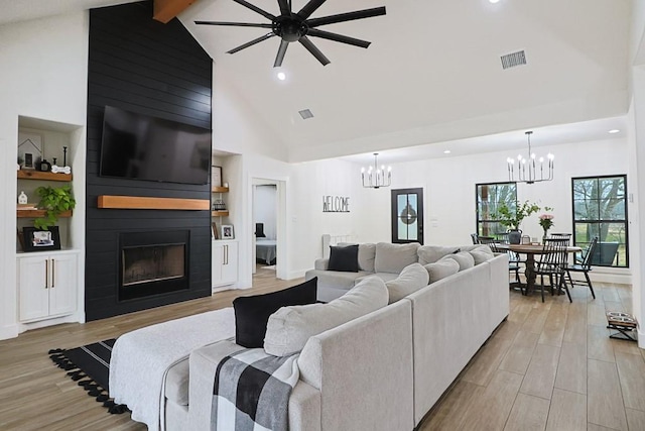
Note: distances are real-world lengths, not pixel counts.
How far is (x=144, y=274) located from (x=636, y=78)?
6102mm

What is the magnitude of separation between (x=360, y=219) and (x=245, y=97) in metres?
4.65

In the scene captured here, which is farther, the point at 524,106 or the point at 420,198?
the point at 420,198

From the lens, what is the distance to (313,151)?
22.6ft

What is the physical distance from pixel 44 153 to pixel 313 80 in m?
3.77

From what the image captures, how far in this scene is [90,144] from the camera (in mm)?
4344

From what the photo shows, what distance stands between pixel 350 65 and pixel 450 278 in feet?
11.6

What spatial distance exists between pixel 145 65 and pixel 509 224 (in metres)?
6.27

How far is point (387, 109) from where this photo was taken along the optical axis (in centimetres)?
554

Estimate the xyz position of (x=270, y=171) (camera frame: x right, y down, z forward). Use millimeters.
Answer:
(-1011, -863, 6820)

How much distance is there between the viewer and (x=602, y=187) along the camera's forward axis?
6.73m

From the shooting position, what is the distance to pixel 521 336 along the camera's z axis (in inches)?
144

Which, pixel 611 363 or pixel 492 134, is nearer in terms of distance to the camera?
pixel 611 363

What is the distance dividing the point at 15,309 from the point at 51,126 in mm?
2155

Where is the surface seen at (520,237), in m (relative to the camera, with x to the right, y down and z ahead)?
(3.42, 0.38, 6.05)

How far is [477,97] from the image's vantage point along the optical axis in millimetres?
4824

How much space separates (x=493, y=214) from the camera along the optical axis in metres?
7.87

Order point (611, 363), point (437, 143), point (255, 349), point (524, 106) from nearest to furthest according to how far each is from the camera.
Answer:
point (255, 349)
point (611, 363)
point (524, 106)
point (437, 143)

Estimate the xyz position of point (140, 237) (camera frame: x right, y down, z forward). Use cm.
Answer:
(-252, 31, 485)

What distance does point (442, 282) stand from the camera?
251cm

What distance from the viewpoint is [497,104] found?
4.83 metres

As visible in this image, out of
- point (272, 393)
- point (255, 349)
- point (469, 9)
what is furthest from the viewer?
point (469, 9)

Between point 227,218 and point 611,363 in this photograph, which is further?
point 227,218
